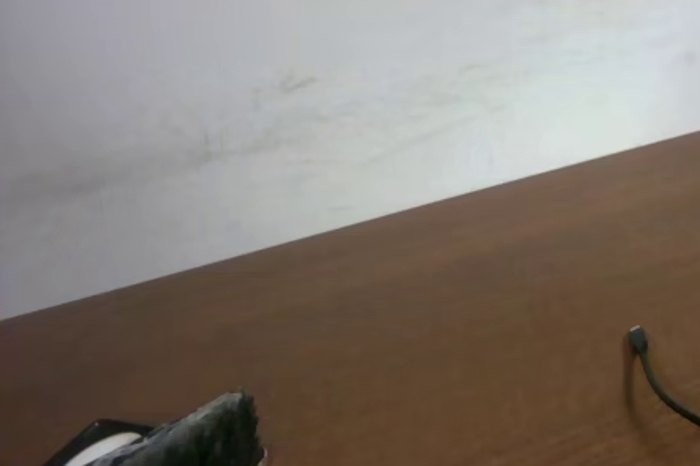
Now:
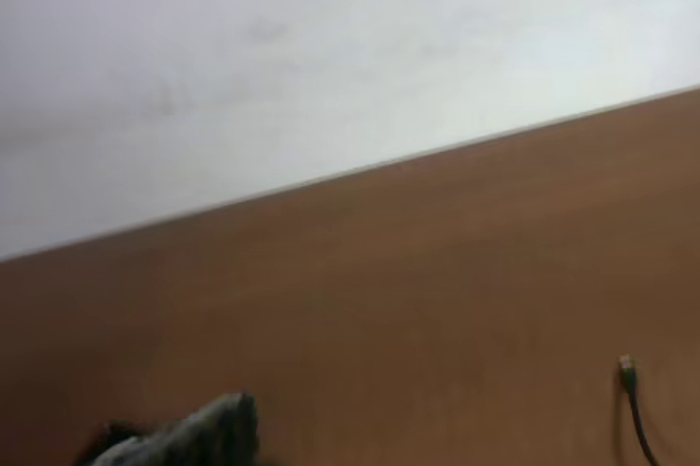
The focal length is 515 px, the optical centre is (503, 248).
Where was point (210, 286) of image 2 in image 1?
[223, 311]
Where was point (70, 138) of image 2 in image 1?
[120, 183]
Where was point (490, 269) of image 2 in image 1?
[495, 273]
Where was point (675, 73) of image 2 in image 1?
[670, 120]
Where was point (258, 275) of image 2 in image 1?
[269, 298]
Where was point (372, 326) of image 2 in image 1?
[373, 326]
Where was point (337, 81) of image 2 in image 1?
[356, 129]
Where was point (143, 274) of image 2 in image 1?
[162, 307]
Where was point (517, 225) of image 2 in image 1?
[522, 239]
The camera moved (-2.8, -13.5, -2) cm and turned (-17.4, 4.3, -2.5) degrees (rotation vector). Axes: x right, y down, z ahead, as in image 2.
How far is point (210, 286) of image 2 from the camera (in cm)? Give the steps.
Match in image 1: (223, 311)
Lens distortion: small
Corrected for the turn = (223, 311) rotated by (17.4, -4.3, 2.5) degrees = (167, 138)
Shift in y = 138 - 286 = -148 px
Pixels from centre = 138 - 248 = -110 px
Depth = (focal length × move down - pixels from centre × move ahead) / shift = (515 × (-13.5) - (-110) × (-2)) / (-148) = (-6952.5 - 220) / (-148) = -7172.5 / (-148) = 48.5 cm
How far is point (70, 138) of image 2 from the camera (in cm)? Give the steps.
Match in image 1: (120, 183)
Lens distortion: small
Corrected for the turn = (120, 183) rotated by (17.4, -4.3, 2.5) degrees = (20, -20)
Shift in y = -20 - 138 = -158 px
Pixels from centre = -20 - 248 = -268 px
Depth = (focal length × move down - pixels from centre × move ahead) / shift = (515 × (-13.5) - (-268) × (-2)) / (-158) = (-6952.5 - 536) / (-158) = -7488.5 / (-158) = 47.4 cm
